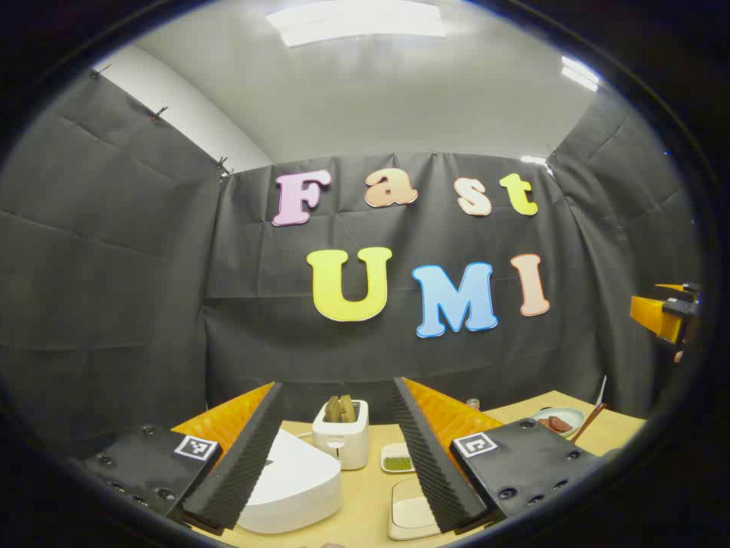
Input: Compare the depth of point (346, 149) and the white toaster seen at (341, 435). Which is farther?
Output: point (346, 149)
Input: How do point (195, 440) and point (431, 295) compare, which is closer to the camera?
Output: point (195, 440)
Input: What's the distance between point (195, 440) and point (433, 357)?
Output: 0.929 metres
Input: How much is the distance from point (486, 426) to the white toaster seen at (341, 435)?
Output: 0.526 metres
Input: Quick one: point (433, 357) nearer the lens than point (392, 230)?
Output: yep
